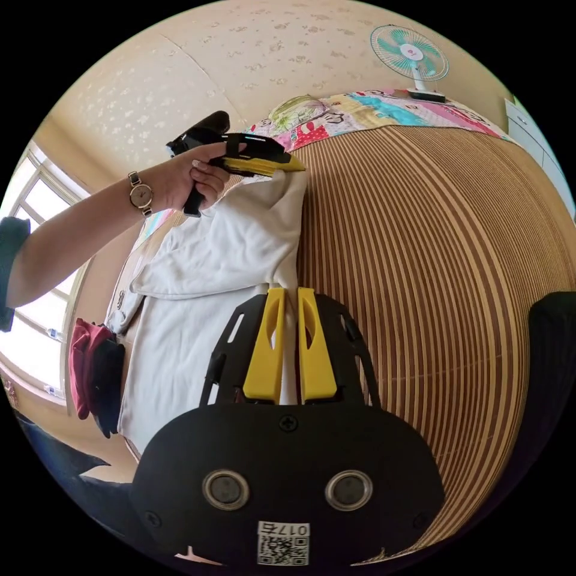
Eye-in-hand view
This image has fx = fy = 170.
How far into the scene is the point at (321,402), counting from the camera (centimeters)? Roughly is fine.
The depth is 6 centimeters.
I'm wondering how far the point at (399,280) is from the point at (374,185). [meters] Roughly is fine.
It comes to 0.16 meters.
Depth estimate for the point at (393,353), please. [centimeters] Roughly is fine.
About 13 centimeters.
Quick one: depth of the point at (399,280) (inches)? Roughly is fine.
Close to 6 inches.
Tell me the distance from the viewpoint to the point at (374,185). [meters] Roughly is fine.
About 0.20 meters from the camera.
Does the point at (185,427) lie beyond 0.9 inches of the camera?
Yes
